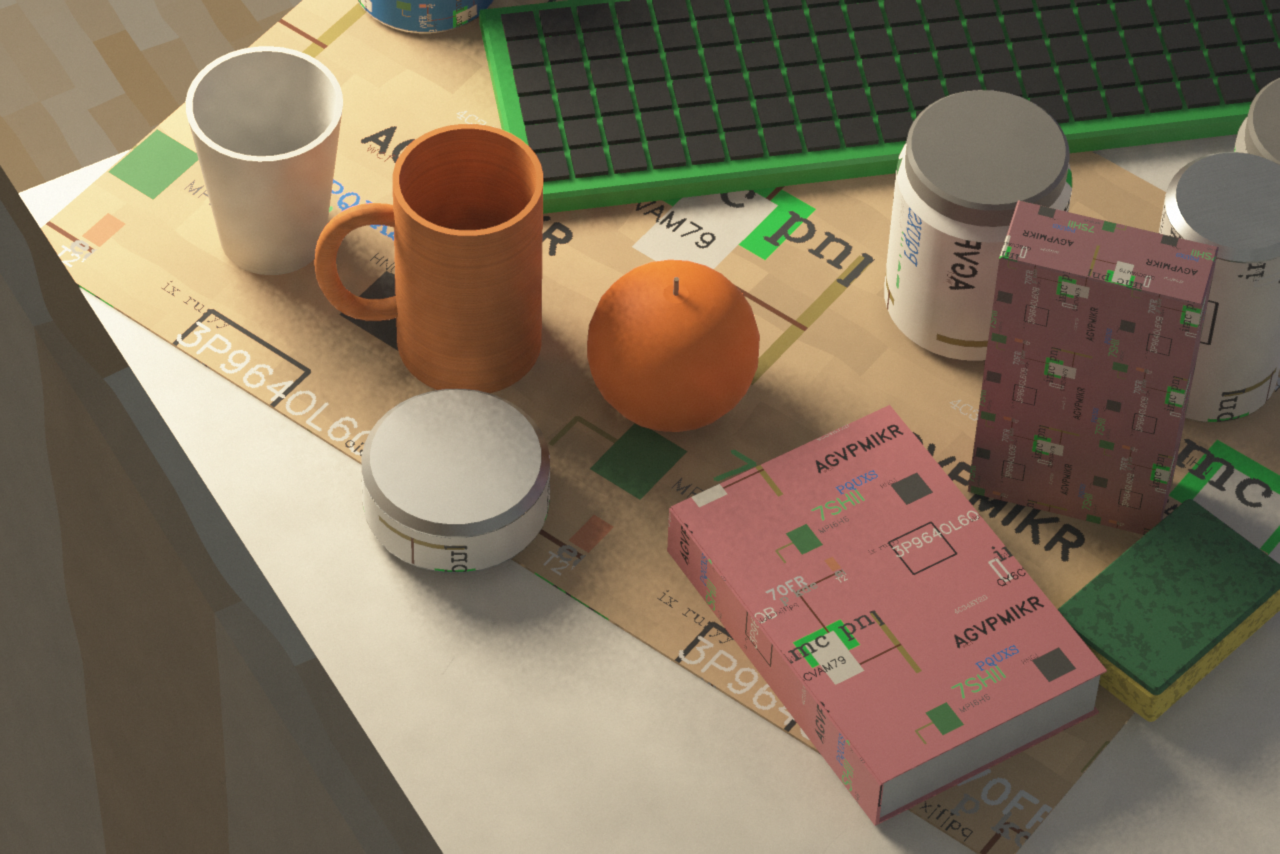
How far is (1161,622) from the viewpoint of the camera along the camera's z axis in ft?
6.19

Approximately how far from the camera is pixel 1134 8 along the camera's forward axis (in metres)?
2.14

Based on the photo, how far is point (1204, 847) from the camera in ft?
6.06

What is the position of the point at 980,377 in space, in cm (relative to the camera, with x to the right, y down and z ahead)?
(15.9, -2.3, 200.6)

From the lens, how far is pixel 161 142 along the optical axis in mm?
2087

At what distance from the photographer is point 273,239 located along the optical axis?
79.15 inches

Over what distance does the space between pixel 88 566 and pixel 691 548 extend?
0.50 metres

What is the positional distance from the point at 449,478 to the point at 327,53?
304mm

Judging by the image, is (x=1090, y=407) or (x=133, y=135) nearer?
(x=1090, y=407)

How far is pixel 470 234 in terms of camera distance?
6.249ft

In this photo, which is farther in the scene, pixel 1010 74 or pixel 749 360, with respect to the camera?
pixel 1010 74

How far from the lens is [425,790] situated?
1.86 m

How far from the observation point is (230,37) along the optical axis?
11.254ft

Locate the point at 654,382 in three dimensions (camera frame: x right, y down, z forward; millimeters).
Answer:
(7, -20, 1932)

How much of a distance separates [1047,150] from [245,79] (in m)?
0.38

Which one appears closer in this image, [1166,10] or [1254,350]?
[1254,350]

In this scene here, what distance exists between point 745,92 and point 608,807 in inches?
16.24
